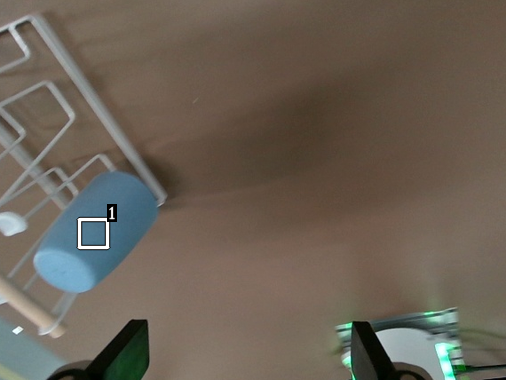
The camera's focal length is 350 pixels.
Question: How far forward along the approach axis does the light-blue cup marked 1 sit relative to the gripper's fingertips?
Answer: ~134 mm

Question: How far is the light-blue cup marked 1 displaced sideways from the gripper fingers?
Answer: left 146 mm

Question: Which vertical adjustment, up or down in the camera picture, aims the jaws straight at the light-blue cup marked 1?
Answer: up

